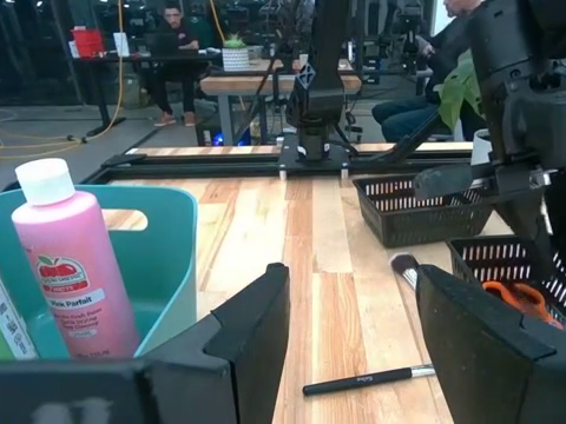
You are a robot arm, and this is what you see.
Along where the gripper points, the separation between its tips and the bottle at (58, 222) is 12.5 cm.
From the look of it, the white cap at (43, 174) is 23.7 cm from the camera.
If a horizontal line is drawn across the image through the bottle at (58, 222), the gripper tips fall below it.
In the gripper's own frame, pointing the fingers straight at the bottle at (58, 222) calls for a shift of 17.8 cm to the left and 3.0 cm down.
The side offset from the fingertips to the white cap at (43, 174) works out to 18.7 cm to the left.
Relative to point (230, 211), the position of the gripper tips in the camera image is lower.
